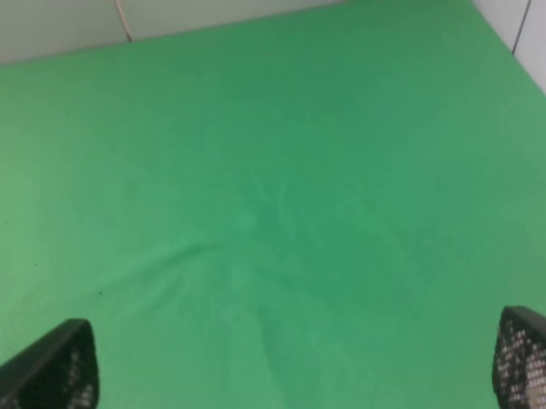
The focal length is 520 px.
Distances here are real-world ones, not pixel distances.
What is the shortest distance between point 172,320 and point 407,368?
0.578 ft

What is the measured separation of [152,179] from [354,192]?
7.53 inches

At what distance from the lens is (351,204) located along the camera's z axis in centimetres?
46.0

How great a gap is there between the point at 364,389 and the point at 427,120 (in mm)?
282

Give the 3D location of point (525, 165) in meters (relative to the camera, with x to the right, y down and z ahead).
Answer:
(0.226, -0.036, 0.474)

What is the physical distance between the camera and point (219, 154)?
51.2cm

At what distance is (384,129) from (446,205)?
10.8 centimetres

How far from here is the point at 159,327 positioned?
398 millimetres

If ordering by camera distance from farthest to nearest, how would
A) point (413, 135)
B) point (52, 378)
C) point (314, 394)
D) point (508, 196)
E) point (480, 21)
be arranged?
point (480, 21) → point (413, 135) → point (508, 196) → point (314, 394) → point (52, 378)

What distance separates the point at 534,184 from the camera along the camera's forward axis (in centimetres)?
45.9

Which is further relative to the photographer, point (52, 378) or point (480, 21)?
point (480, 21)

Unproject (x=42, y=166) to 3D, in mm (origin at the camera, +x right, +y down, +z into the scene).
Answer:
(-230, -38, 519)

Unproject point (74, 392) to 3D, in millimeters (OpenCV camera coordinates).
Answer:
(-38, 36, 99)

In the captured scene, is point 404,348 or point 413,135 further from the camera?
point 413,135

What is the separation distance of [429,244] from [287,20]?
36.9 centimetres

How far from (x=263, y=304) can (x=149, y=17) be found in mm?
412

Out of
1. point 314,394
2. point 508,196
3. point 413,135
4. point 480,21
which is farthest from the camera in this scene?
point 480,21

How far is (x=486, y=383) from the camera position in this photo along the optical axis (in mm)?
353

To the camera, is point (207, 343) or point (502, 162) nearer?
point (207, 343)

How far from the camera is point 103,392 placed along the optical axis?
0.368 m

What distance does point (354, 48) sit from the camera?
0.610 metres

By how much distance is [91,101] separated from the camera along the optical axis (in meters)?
0.579

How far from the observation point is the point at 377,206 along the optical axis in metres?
0.456
